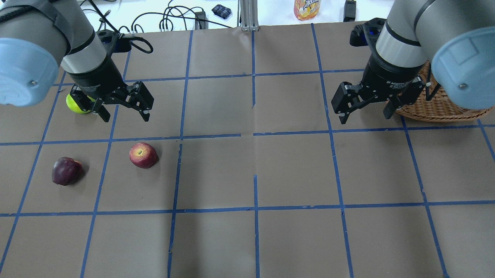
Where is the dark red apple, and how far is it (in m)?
(65, 171), 0.798 m
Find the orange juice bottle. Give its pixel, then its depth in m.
(303, 9), 1.143 m
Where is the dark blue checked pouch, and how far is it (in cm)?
(223, 12), 120.8 cm
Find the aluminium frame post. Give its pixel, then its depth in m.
(248, 8), 0.975 m
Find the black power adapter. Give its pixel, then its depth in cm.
(349, 9), 115.8 cm
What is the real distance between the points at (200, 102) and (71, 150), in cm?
45.2
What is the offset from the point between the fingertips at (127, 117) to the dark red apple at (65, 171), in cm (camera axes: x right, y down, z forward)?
-26.4, 14.4, 18.4
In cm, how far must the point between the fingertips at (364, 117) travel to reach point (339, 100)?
10.6
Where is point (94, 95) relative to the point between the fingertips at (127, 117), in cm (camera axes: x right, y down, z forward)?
-0.6, -3.1, -12.1
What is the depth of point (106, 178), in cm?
84.9
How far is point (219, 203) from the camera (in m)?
0.796
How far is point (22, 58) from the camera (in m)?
0.298
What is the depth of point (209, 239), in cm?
75.9
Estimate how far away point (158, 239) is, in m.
0.766
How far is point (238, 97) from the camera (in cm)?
94.7
